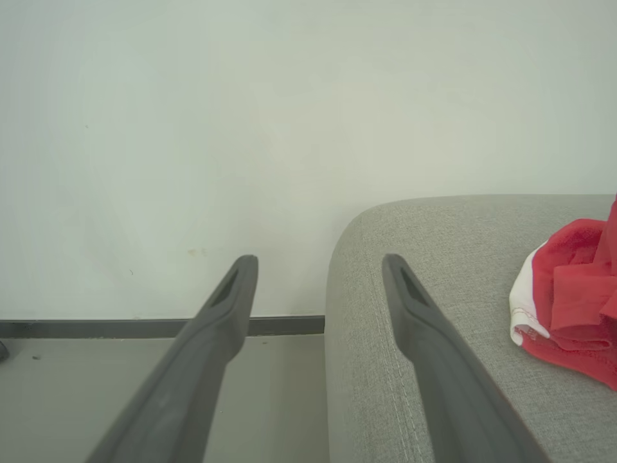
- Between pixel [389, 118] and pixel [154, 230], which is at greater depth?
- pixel [154, 230]
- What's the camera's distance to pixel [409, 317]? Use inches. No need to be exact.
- 3 in
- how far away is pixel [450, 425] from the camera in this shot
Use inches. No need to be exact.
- 2 in
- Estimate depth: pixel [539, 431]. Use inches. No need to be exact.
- 6 in
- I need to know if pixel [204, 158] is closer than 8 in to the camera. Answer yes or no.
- no
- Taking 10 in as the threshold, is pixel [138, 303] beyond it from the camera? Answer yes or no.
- yes
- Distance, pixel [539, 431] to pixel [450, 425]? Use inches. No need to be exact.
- 6 in
